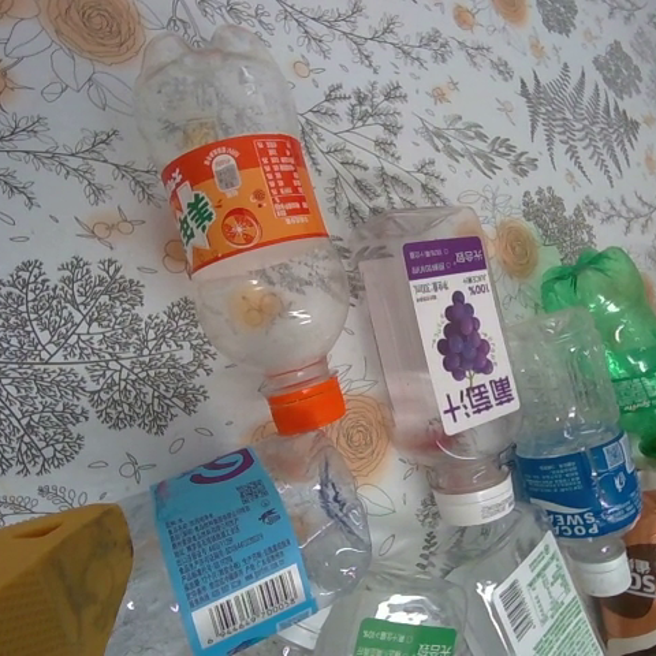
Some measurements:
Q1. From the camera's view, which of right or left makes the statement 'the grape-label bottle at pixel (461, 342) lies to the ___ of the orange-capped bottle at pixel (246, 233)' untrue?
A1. left

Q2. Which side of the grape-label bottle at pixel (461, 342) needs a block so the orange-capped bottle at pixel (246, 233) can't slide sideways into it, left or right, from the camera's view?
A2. left

